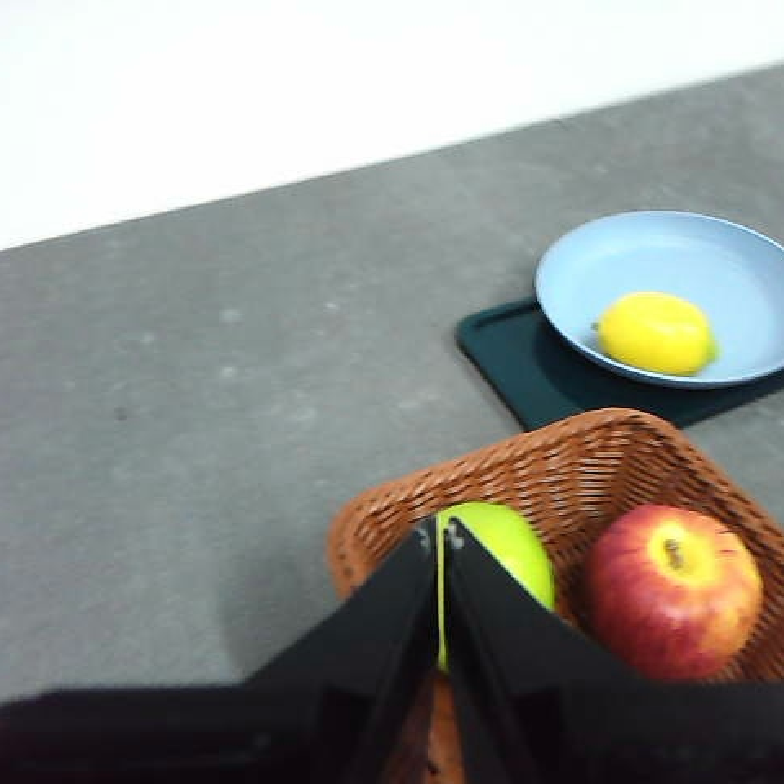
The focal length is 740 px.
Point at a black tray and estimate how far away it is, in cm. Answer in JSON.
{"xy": [543, 379], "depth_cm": 52.8}
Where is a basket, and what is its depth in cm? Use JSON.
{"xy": [575, 472], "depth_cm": 41.3}
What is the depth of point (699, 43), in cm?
88.0
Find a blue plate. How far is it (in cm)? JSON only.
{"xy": [763, 302], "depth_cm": 57.3}
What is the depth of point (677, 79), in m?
0.900
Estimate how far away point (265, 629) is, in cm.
39.3
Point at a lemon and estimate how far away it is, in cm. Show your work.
Location: (650, 330)
Endpoints: (598, 334), (712, 334)
Span in the image = 712 - 598 = 114 px
Actual span ≈ 7.3 cm
Depth = focal length * actual span / span in the image = 740 * 7.3 / 114 = 47.4 cm
